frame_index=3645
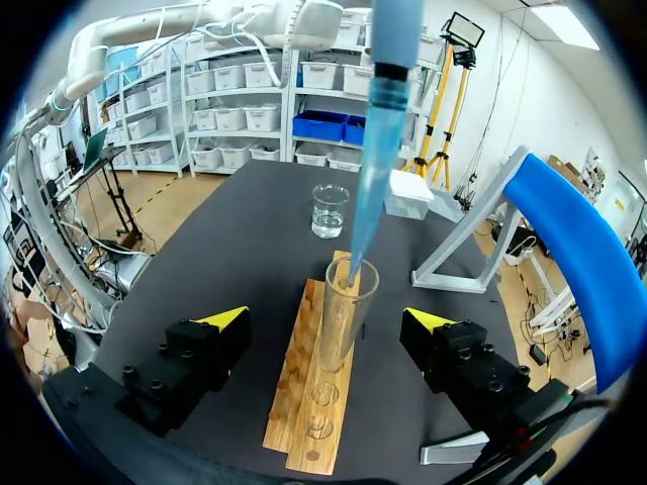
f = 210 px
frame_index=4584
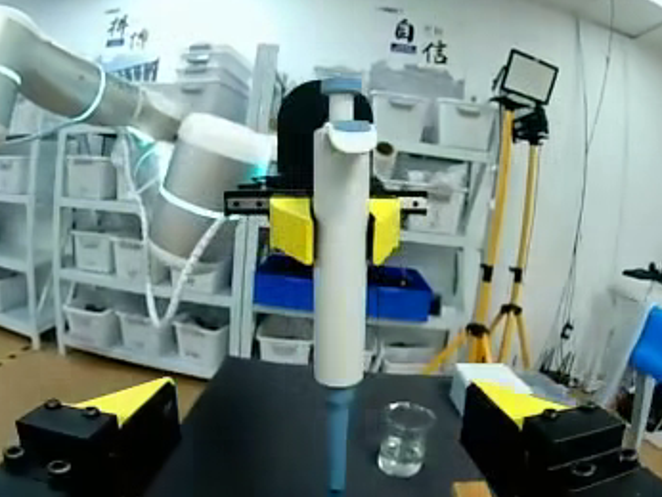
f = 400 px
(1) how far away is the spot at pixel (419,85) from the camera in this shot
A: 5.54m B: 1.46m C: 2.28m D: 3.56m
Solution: C
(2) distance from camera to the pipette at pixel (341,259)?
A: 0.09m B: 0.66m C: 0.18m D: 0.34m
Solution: C
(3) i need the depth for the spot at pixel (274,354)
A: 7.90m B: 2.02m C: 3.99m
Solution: B
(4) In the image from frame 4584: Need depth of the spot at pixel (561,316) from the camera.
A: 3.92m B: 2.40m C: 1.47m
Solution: B
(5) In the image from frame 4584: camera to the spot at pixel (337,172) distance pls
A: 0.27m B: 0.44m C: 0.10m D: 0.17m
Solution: D
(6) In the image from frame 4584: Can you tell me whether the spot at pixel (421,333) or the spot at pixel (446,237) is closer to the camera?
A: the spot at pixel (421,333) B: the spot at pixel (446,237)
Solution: B
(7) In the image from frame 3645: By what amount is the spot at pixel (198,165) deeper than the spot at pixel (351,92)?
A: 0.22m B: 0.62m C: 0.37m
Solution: B
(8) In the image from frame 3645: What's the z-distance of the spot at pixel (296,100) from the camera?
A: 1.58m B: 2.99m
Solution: A
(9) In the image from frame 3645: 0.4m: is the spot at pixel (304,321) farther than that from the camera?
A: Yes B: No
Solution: B
